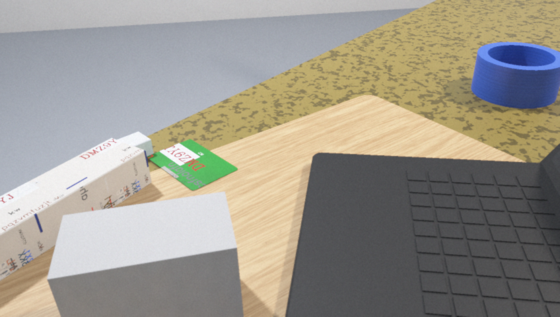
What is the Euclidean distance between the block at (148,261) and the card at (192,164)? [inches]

9.0 in

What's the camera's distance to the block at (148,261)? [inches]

10.9 in

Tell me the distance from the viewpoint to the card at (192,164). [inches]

19.6 in

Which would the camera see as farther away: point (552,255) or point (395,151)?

point (395,151)

